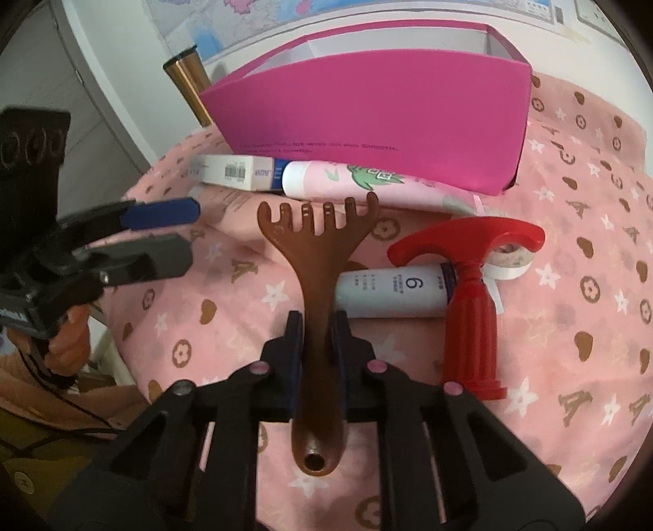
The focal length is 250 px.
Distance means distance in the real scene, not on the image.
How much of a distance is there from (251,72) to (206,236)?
0.22 metres

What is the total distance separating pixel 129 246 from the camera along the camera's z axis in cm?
8.2

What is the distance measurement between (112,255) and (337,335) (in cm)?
9.8

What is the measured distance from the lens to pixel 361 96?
0.14 m

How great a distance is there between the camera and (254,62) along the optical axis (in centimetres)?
24.7

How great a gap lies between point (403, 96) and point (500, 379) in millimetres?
169

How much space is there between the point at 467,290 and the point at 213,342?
0.15 metres

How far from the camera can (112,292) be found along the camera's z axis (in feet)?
0.73

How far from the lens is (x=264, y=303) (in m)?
0.16

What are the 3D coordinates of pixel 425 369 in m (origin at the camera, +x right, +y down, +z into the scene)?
(0.053, 0.055, 0.105)

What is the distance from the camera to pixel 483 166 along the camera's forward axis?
0.14m

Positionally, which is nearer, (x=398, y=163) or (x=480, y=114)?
(x=480, y=114)

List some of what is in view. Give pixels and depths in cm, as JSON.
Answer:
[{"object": "brown comb-like scraper", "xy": [316, 261], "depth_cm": 12.3}]

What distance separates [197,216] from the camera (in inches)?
6.17

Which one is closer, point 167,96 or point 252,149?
point 252,149

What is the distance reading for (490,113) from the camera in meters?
0.10

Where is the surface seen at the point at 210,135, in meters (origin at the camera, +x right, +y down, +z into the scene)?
(-0.203, -0.231, 0.412)

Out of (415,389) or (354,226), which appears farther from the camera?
(354,226)
